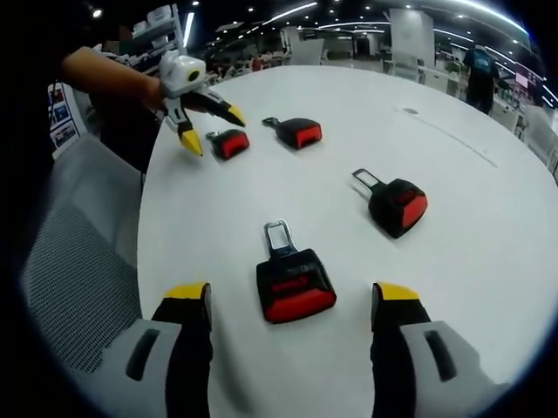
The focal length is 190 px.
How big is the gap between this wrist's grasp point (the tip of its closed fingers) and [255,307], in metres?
0.03

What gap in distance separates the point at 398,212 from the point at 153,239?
0.922 ft

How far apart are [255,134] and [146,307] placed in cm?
34.2

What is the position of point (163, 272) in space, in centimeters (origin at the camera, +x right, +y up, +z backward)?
(-13.3, -7.3, -15.8)

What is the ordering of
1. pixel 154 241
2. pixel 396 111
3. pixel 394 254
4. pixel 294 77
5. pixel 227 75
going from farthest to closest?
1. pixel 227 75
2. pixel 294 77
3. pixel 396 111
4. pixel 154 241
5. pixel 394 254

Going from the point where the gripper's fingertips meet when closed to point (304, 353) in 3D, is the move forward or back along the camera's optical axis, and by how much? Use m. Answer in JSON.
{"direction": "back", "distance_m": 0.027}

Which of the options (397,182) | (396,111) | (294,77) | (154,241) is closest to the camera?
(397,182)

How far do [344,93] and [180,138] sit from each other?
19.91 inches

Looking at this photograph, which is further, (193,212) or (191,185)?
(191,185)

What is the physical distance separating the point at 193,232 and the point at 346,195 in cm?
17.8

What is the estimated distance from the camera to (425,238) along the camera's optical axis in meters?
0.14

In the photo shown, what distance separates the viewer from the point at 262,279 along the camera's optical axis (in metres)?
0.12

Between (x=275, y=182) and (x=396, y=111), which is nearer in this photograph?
(x=275, y=182)

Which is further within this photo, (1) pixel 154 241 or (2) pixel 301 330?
(1) pixel 154 241

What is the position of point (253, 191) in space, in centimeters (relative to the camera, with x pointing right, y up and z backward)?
(-4.0, 1.7, -22.5)

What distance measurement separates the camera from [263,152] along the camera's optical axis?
28.6cm

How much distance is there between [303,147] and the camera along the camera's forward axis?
11.03 inches

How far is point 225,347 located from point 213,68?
17.635 feet

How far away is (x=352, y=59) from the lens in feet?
11.89

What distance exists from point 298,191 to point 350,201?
6.0cm

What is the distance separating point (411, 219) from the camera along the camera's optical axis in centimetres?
13.8

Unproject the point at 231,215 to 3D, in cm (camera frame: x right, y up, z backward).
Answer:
(-6.1, -1.2, -20.2)

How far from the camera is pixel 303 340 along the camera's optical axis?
0.11 m

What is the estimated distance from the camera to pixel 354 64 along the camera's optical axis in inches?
134.75

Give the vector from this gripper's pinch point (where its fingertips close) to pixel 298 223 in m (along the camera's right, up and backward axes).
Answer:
(0.009, 0.044, -0.055)

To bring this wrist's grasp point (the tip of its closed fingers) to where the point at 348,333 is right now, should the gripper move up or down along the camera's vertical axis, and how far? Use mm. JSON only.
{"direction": "down", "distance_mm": 31}

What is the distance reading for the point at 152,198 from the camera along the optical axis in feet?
0.85
